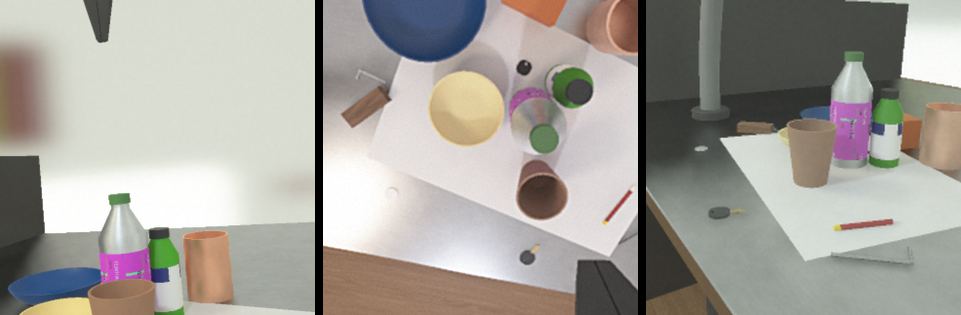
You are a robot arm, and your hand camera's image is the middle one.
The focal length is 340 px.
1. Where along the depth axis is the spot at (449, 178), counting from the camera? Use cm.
56.7cm
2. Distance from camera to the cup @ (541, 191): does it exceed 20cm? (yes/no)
yes
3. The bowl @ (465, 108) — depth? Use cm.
52.4cm
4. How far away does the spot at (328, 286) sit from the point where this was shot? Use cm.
145.8cm
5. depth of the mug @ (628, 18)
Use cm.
46.9cm
